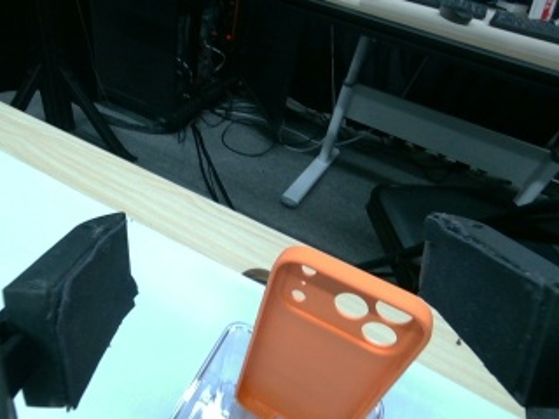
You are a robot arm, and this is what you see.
- the point at 224,290 or the orange phone case at pixel 327,358 farther away: point at 224,290
